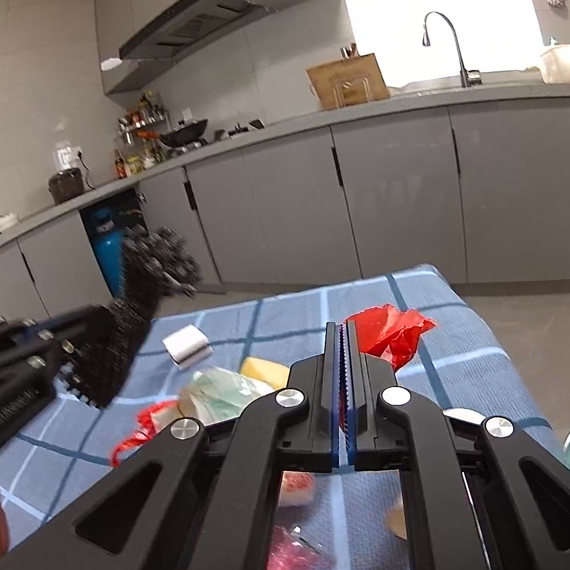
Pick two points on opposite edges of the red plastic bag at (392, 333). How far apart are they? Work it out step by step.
Real size ≈ 3.1 cm
Opposite edges: (359, 312), (417, 349)
Size in the image = √((417 - 359)² + (349 - 312)²) = 69 px
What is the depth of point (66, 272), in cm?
126.2
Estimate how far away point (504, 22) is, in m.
1.16
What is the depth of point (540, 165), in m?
0.92
